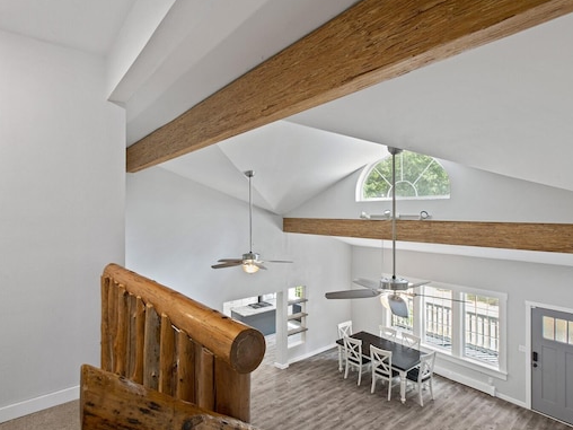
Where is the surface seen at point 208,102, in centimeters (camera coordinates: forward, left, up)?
(236, 53, 77)

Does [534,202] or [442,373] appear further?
[442,373]

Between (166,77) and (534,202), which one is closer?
(166,77)

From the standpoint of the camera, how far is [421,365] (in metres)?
5.88

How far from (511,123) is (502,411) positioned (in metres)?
5.65

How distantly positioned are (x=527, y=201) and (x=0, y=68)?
486 cm

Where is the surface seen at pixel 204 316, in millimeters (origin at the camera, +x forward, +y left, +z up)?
(881, 211, -265)

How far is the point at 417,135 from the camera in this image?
2695mm

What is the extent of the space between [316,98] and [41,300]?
2.18m

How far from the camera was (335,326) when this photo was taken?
8248 millimetres

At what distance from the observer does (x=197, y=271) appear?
19.7 ft

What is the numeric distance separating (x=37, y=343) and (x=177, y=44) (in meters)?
2.08

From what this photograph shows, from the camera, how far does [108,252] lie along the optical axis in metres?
2.48

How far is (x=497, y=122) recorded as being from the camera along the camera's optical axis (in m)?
2.09

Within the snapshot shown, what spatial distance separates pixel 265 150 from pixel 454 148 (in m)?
2.44

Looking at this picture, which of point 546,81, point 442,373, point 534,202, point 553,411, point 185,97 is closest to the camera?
point 546,81

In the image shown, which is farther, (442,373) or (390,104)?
(442,373)

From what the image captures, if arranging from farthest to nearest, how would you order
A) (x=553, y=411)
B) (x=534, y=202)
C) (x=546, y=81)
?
(x=553, y=411) > (x=534, y=202) > (x=546, y=81)

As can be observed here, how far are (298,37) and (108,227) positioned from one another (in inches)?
73.3

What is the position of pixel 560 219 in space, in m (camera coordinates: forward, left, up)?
(3.50, -2.95, -0.05)

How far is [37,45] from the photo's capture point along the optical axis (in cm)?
225

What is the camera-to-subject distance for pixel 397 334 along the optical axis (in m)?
7.41

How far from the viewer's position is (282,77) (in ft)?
5.28
